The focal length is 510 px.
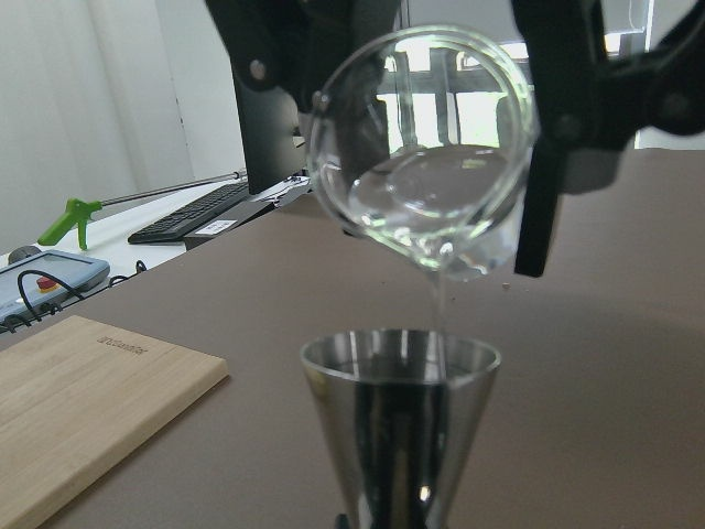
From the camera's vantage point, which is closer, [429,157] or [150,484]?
[429,157]

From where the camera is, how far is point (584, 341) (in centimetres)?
46.8

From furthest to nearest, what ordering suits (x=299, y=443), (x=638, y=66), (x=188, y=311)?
(x=188, y=311) → (x=299, y=443) → (x=638, y=66)

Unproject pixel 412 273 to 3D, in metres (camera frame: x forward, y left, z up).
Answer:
(0.639, -0.074, -0.008)

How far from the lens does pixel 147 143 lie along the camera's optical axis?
2.41 m

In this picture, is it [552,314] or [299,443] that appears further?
[552,314]

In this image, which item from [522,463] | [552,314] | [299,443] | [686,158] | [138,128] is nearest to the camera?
[522,463]

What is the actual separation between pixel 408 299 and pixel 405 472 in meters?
0.47

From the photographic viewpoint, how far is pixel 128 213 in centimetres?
141.8

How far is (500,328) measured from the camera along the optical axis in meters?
0.50

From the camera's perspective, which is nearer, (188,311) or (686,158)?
(188,311)

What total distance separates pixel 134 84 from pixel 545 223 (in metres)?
2.54

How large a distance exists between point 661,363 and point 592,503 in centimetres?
17.6

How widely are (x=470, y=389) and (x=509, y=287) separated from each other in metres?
0.50

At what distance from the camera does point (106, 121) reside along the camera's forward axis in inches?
95.45

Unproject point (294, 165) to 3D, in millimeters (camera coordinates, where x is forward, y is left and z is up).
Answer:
(1103, 126, 219)

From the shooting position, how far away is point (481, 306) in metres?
0.55

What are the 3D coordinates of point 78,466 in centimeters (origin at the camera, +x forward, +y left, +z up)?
(35.9, 19.3, -14.0)

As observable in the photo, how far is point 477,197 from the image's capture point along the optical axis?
0.11m

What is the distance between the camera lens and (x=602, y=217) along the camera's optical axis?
2.475 ft

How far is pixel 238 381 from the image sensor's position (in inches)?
18.28

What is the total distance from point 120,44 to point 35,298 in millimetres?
1794

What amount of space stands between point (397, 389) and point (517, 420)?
1.040ft
